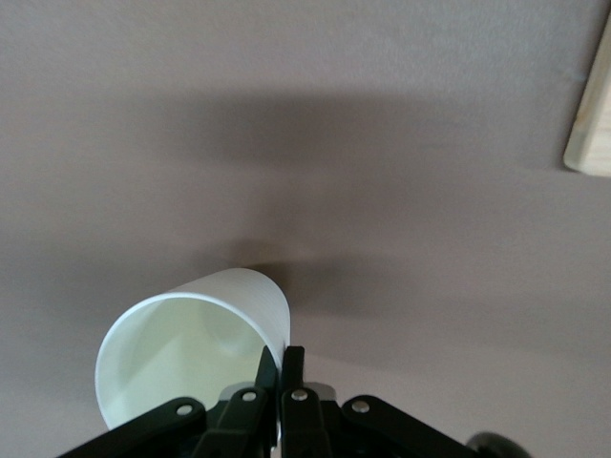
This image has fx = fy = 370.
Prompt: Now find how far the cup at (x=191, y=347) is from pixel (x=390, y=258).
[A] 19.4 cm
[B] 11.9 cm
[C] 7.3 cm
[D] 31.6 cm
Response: B

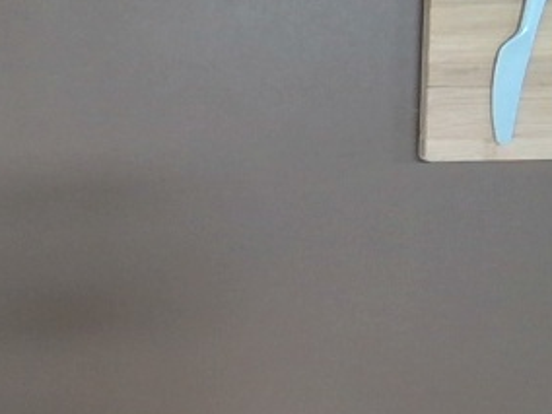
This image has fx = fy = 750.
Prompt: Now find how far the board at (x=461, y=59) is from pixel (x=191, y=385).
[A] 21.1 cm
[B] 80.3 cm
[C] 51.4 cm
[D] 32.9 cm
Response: D

